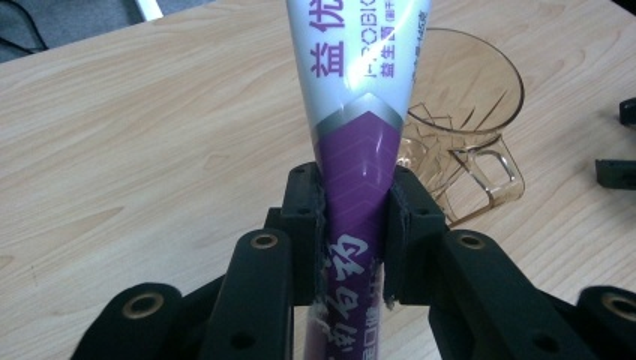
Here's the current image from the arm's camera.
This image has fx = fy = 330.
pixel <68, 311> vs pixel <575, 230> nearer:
Pixel <68, 311>
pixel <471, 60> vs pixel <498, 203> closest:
Pixel <498, 203>
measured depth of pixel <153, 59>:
306 millimetres
